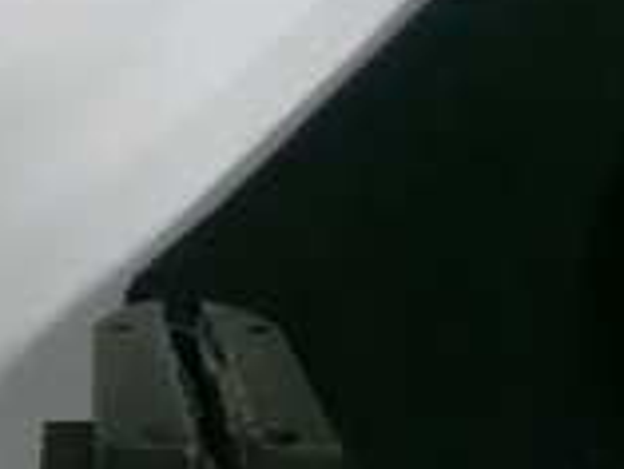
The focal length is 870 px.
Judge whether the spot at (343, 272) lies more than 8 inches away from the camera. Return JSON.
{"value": false}
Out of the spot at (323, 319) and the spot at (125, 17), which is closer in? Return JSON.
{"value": "spot at (323, 319)"}
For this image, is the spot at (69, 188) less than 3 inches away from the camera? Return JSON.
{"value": false}
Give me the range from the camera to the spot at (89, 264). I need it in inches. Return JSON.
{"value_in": 5.3}
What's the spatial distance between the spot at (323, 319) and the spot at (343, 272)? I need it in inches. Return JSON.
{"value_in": 0.4}
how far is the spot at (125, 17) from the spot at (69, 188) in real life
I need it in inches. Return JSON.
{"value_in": 1.5}
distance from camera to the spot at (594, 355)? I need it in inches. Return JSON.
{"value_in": 6.0}
